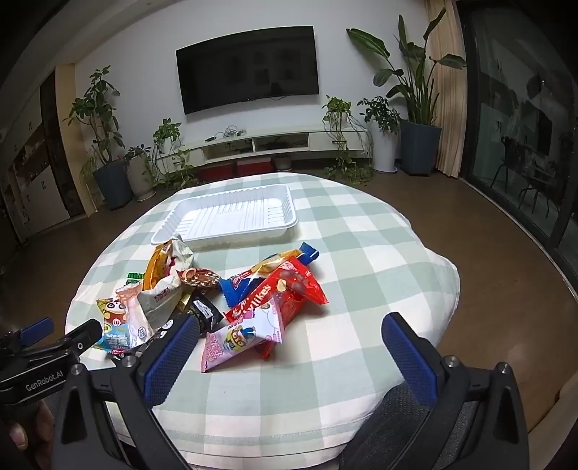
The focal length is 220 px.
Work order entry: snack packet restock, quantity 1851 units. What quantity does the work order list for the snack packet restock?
The work order lists 1851 units.
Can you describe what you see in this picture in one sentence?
A pile of colourful packets and a white plastic tray sit on a table with a checked cloth, in a room with potted plants and a television on the wall.
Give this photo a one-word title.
Packets
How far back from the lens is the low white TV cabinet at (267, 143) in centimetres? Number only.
196.1
